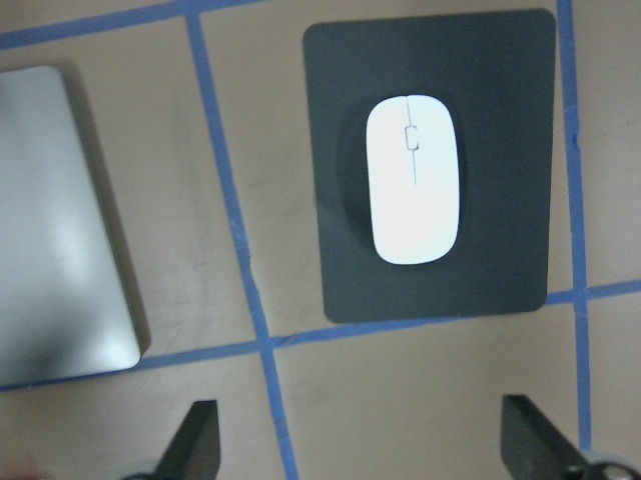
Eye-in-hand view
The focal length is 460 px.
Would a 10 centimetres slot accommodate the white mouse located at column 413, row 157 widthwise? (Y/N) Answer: Y
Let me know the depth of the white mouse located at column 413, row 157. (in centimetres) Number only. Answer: 30.0
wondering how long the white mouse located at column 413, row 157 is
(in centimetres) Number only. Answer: 11.2
